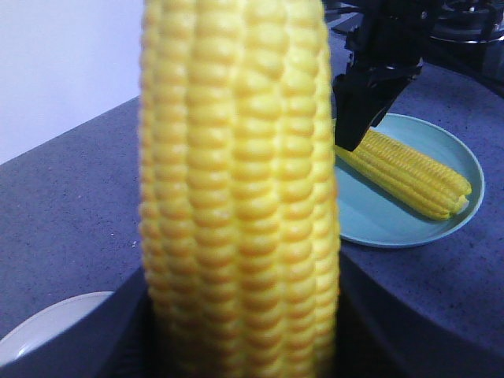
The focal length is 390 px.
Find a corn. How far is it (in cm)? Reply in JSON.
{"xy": [240, 226], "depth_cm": 7.6}
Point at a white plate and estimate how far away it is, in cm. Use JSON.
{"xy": [375, 220], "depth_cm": 39.4}
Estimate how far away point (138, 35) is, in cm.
62.1
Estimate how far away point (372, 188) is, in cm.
42.7
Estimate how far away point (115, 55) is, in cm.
59.9
